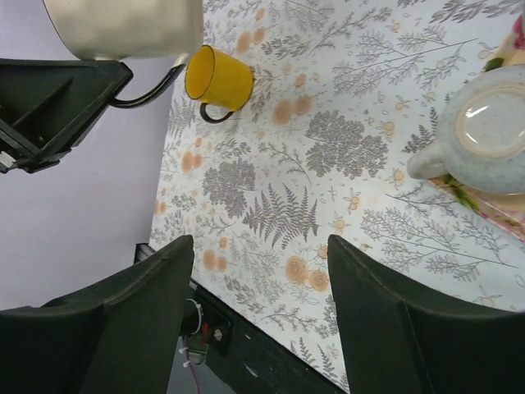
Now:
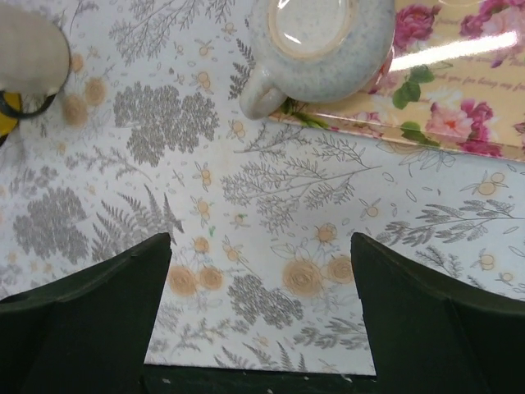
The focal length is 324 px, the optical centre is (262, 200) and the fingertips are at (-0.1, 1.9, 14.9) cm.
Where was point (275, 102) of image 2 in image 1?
[439, 172]
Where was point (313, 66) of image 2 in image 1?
[481, 162]
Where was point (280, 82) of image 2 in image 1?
[447, 162]
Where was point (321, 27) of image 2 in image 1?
[502, 136]
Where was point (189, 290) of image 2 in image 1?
[298, 280]
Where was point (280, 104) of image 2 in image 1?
[442, 175]
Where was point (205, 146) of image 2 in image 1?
[365, 179]
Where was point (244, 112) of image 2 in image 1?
[408, 170]
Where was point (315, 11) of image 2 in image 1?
[503, 122]
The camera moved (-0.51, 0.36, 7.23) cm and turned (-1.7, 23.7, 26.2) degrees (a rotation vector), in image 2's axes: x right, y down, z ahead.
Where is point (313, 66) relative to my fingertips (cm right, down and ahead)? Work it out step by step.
Match in image 1: (481, 162)
Lens distortion: small
Corrected for the turn = (481, 162) rotated by (1.7, -23.7, -26.2) degrees = (292, 106)
Disparity in y = 106 - 66 = 40 px
Pixels from centre = 106 - 200 = -94 px
Depth = (focal length * move down - pixels from centre * move ahead) / disparity = (324 * 0.36 - (-94) * 7.23) / 40 = (116.64 - (-679.62)) / 40 = 796.26 / 40 = 19.9 cm
Right of the camera = (x - centre x) * depth / focal length = (313 - 262) * 19.9 / 324 = 3.1 cm
Down from the camera = (y - centre y) * depth / focal length = (66 - 200) * 19.9 / 324 = -8.2 cm
Offset = (right, down, depth) - fingertips = (3.1, -8.2, 19.9) - (-0.1, 1.9, 14.9) = (3.2, -10.1, 5.0) cm
Between the fingers? no
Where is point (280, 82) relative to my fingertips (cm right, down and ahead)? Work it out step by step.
Match in image 1: (447, 162)
Lens distortion: small
Corrected for the turn = (447, 162) rotated by (1.7, -23.7, -26.2) degrees = (268, 116)
Disparity in y = 116 - 82 = 34 px
Pixels from centre = 116 - 200 = -84 px
Depth = (focal length * move down - pixels from centre * move ahead) / disparity = (324 * 0.36 - (-84) * 7.23) / 34 = (116.64 - (-607.32)) / 34 = 723.96 / 34 = 21.3 cm
Right of the camera = (x - centre x) * depth / focal length = (280 - 262) * 21.3 / 324 = 1.2 cm
Down from the camera = (y - centre y) * depth / focal length = (82 - 200) * 21.3 / 324 = -7.8 cm
Offset = (right, down, depth) - fingertips = (1.2, -7.8, 21.3) - (-0.1, 1.9, 14.9) = (1.3, -9.7, 6.4) cm
Between the fingers? no
